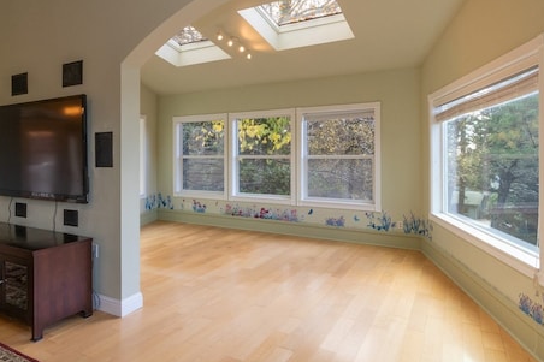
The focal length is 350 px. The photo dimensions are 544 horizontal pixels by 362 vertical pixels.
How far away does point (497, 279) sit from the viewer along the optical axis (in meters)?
2.82

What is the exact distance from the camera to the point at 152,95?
20.2 feet

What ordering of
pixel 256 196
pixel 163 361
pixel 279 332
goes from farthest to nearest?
pixel 256 196
pixel 279 332
pixel 163 361

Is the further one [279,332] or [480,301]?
[480,301]

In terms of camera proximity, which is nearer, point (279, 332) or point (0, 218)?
point (279, 332)

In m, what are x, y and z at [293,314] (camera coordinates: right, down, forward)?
(0.15, 1.01, 2.79)

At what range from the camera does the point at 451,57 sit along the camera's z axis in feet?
11.5

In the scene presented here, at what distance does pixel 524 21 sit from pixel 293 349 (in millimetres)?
2570

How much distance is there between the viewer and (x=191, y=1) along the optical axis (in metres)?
2.32

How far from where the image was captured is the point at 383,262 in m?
4.17

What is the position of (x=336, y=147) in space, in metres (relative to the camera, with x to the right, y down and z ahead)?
(0.90, -0.49, 5.12)

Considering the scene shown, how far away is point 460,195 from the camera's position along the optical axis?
3.71 metres

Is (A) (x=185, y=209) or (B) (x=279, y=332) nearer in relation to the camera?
(B) (x=279, y=332)

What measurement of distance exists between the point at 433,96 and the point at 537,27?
173 cm

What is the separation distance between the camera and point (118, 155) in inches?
103

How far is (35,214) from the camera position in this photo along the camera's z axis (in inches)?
121

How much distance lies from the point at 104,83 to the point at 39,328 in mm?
1797

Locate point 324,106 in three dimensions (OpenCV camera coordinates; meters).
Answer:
(0.72, -1.07, 5.03)

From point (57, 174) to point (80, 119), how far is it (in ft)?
1.82

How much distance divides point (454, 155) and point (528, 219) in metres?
1.34

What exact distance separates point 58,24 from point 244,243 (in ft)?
11.0

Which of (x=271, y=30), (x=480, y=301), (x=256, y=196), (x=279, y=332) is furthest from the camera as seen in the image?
(x=256, y=196)

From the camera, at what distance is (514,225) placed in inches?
109
